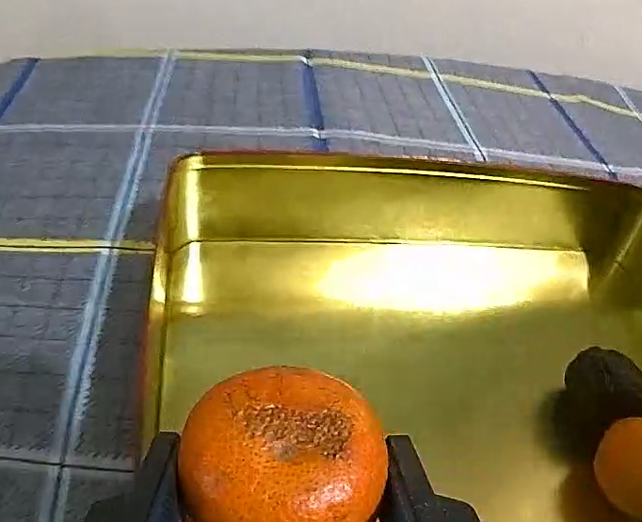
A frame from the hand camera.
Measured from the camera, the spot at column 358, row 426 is 10.2 centimetres away.
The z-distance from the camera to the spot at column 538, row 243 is 28.5 centimetres.
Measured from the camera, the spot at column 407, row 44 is 58.3 centimetres away.
